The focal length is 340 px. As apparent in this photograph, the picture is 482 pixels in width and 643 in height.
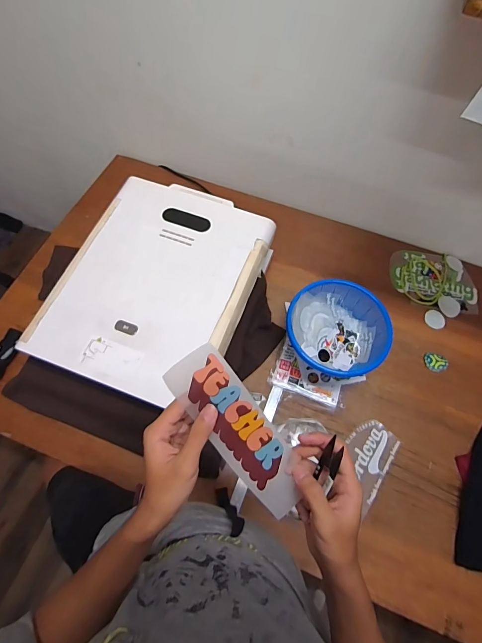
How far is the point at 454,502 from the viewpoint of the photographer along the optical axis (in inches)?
28.72

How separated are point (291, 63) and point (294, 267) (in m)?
0.56

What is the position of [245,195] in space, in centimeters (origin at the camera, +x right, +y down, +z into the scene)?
(1.6, -43.6, 116.1)

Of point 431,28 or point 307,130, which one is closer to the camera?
point 431,28

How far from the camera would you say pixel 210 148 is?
1.14m

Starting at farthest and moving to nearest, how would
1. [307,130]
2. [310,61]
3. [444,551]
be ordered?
[307,130]
[310,61]
[444,551]

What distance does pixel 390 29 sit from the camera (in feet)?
2.58

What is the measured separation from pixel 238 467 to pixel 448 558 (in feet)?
2.11

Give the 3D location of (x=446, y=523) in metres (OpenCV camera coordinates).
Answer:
(0.437, 0.430, 0.715)

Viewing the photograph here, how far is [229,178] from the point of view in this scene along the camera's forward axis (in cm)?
115.4

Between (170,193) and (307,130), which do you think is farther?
(307,130)

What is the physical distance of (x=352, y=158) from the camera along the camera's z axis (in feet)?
3.32

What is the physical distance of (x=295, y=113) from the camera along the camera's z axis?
0.98 metres

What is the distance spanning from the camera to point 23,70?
1346 millimetres

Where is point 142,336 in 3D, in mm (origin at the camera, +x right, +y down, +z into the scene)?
(-204, 31, 697)

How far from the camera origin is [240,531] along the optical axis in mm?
535

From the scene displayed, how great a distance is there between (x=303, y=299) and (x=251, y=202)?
1.686 ft

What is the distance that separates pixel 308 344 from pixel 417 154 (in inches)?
24.87

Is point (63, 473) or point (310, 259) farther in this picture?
point (310, 259)

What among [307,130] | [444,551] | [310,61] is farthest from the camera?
[307,130]

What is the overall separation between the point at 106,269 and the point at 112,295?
0.07 m

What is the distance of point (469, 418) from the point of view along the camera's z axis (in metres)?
0.81

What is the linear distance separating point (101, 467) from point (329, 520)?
1.916 feet
